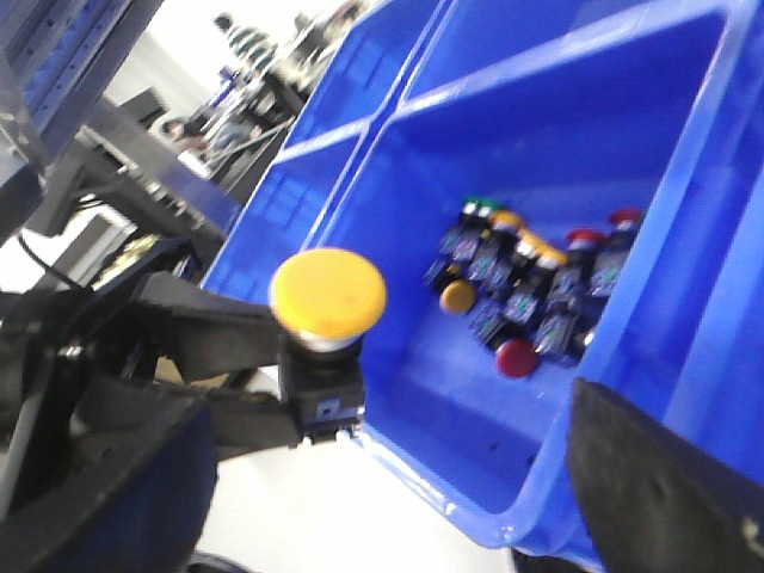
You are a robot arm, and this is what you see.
tool tip to the yellow mushroom button located at (327, 291) along axis ... 0.080 metres
end effector lateral offset to the yellow mushroom button located at (327, 291) ... left 0.019 metres
